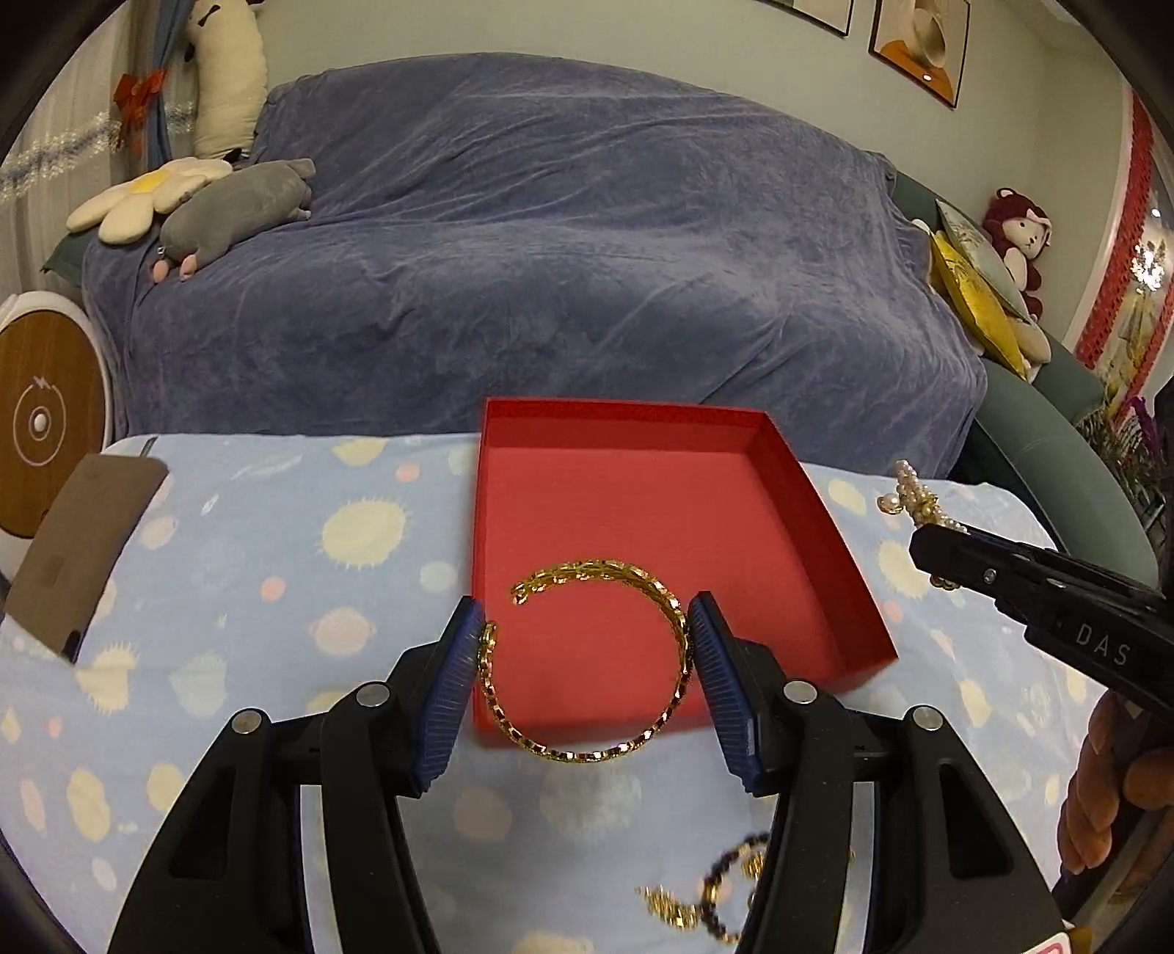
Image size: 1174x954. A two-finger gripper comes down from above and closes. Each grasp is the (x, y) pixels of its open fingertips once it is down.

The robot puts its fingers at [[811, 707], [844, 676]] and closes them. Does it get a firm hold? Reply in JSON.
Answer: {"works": false, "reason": "finger_hits_object"}

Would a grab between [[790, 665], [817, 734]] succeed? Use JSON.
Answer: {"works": true}

